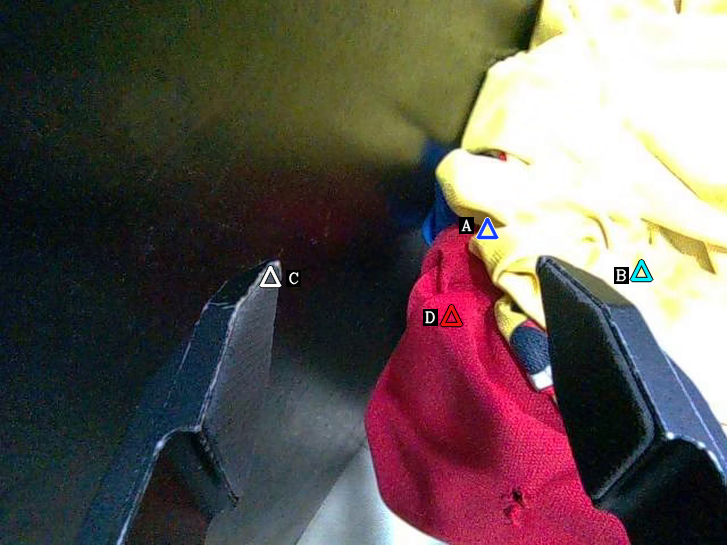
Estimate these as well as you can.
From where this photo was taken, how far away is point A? 19.9 cm.
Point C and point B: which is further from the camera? Point B.
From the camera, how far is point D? 19.6 cm.
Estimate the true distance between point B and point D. 8.4 cm.
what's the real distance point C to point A 12.4 cm.
